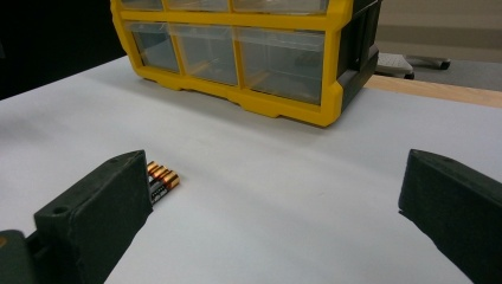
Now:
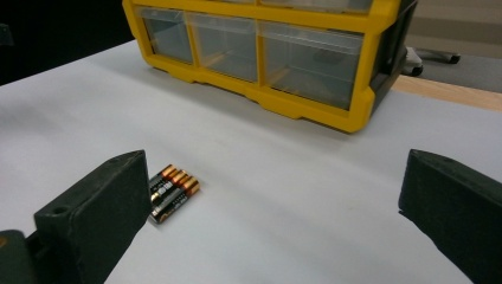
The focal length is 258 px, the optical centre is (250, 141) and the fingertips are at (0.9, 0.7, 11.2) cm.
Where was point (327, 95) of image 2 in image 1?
[303, 93]
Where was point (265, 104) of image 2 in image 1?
[246, 105]
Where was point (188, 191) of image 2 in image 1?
[168, 185]
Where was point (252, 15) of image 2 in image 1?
[228, 22]
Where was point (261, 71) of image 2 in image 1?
[240, 74]
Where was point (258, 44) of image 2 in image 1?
[235, 48]
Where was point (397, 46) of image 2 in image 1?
[362, 45]
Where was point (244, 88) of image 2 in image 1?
[226, 91]
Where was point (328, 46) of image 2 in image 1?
[297, 46]
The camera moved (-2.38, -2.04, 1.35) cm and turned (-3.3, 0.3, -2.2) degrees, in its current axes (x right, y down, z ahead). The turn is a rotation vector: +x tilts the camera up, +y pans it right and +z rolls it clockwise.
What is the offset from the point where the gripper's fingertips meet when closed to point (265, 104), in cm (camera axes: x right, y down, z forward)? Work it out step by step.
In image 1: (246, 105)
Lens distortion: small
Without the rotation = (246, 105) rotated by (3.3, -0.3, 2.2) degrees = (246, 90)
Parallax in x = 246 - 265 = -19 px
Pixels from centre = 246 - 250 = -4 px
Depth = (focal length * move right - pixels from centre * move ahead) / parallax = (258 * (-2.38) - (-4) * 1.35) / (-19) = (-614.04 - (-5.4)) / (-19) = -608.64 / (-19) = 32.0 cm
Right of the camera = (x - centre x) * depth / focal length = (265 - 250) * 32.0 / 258 = 1.9 cm
Down from the camera = (y - centre y) * depth / focal length = (104 - 141) * 32.0 / 258 = -4.6 cm
Offset = (right, down, depth) - fingertips = (1.9, -4.6, 32.0) - (0.9, 0.7, 11.2) = (1.0, -5.3, 20.8) cm
Is that point where the fingertips would close? no
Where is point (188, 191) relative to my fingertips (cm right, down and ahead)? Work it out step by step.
In image 1: (168, 185)
Lens distortion: small
Without the rotation = (168, 185) rotated by (3.3, -0.3, 2.2) degrees = (166, 167)
Parallax in y = 167 - 191 = -24 px
Pixels from centre = 167 - 141 = 26 px
Depth = (focal length * move down - pixels from centre * move ahead) / parallax = (258 * (-2.04) - 26 * 1.35) / (-24) = (-526.32 - 35.1) / (-24) = -561.42 / (-24) = 23.4 cm
Right of the camera = (x - centre x) * depth / focal length = (188 - 250) * 23.4 / 258 = -5.6 cm
Down from the camera = (y - centre y) * depth / focal length = (191 - 141) * 23.4 / 258 = 4.5 cm
Offset = (right, down, depth) - fingertips = (-5.6, 4.5, 23.4) - (0.9, 0.7, 11.2) = (-6.5, 3.8, 12.2) cm
Is that point where the fingertips would close? no
